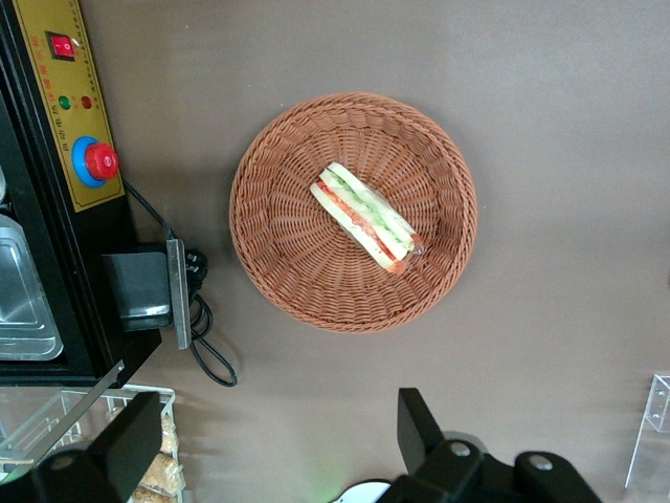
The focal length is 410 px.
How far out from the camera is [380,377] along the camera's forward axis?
62.2cm

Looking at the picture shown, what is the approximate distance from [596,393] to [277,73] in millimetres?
632

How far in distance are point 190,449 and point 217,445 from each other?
2.05 inches

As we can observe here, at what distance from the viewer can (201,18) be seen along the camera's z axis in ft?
1.521

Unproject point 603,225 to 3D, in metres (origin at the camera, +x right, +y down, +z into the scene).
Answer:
(0.337, -0.039, 0.512)

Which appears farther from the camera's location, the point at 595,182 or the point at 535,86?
the point at 595,182

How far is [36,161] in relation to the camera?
402 mm

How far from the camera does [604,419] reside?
61.6 cm

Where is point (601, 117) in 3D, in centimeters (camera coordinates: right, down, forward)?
(30.5, -16.1, 46.7)

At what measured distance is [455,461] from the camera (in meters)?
0.100

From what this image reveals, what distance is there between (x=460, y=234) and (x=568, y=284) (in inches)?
7.49

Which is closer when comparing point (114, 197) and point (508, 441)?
point (114, 197)

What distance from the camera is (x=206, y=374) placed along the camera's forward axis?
0.642m

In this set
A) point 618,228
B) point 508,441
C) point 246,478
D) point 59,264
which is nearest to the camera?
point 59,264

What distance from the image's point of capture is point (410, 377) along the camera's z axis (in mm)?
617

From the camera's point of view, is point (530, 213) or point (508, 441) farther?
point (508, 441)

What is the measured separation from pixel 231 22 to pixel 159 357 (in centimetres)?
49.3

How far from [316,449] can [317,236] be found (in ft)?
1.257

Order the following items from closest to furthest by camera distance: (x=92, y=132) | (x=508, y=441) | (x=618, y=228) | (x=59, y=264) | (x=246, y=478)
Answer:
(x=59, y=264) < (x=92, y=132) < (x=618, y=228) < (x=508, y=441) < (x=246, y=478)

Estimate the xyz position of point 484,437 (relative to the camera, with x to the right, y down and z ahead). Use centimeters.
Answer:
(23.4, 28.9, 64.6)

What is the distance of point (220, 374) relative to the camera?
64.4 centimetres

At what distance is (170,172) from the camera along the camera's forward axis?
53.2 cm

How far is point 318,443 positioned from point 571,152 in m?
0.573
